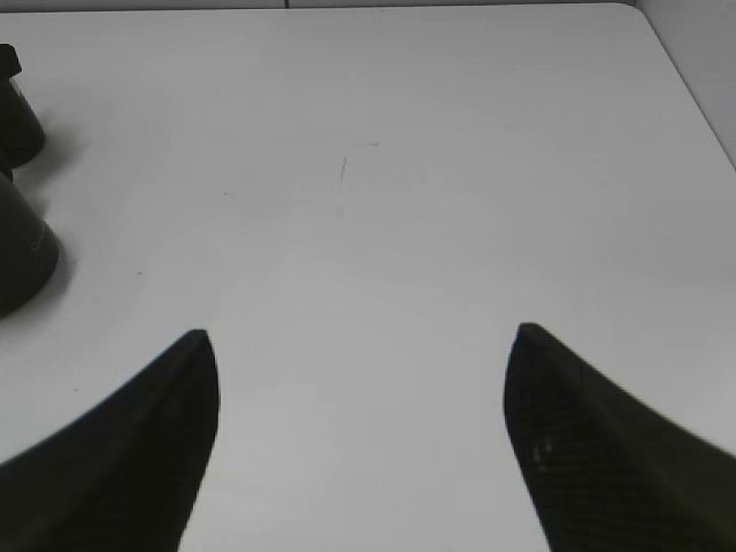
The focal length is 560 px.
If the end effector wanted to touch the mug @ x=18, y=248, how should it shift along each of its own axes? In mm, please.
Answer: left: 215, then down: 72, then forward: 236
